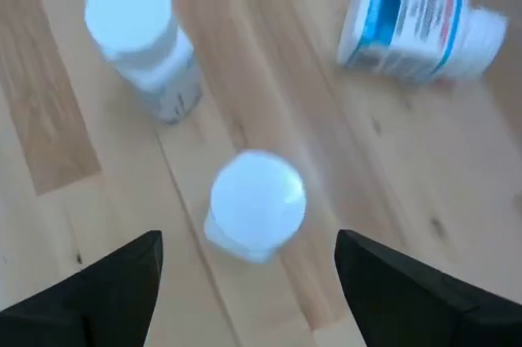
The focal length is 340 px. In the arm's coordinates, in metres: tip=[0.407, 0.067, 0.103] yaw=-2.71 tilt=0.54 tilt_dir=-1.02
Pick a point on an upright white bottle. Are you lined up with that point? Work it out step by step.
Upright white bottle: at (254, 210)
Where the gripper would land: (253, 247)
Gap right in the image ≈ 0.001 m
Gap up in the image ≈ 0.015 m
Image right, in the arm's axes = (cos(yaw), sin(yaw)) = (cos(-2.71), sin(-2.71)) = (-0.908, -0.418)
Image up, in the arm's axes = (-sin(yaw), cos(yaw)) = (0.418, -0.908)
Move = gap right × image right + gap up × image up = 0.001 × (-0.908, -0.418) + 0.015 × (0.418, -0.908) = (0.005, -0.014) m
Target = tip + move = (0.407, 0.067) + (0.005, -0.014) = (0.412, 0.053) m
Length of the move = √(0.005² + (-0.014)²) = 0.015 m
Lined up (within 0.02 m)? 0.015 < 0.02, so yes
